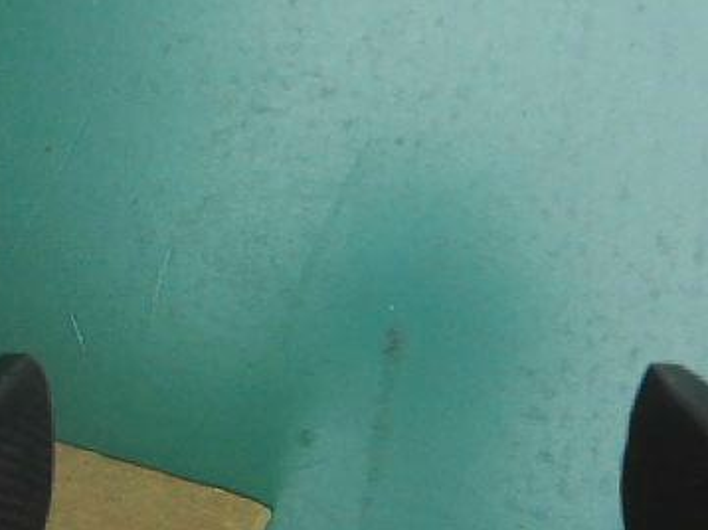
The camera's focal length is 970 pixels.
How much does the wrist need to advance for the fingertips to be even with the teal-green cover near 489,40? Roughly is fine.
Only counting the approach direction, the teal-green cover near 489,40 is forward of the fingertip plane by 18 cm.

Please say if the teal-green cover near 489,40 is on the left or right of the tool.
In the photo, the teal-green cover near 489,40 is found to the right of the gripper.

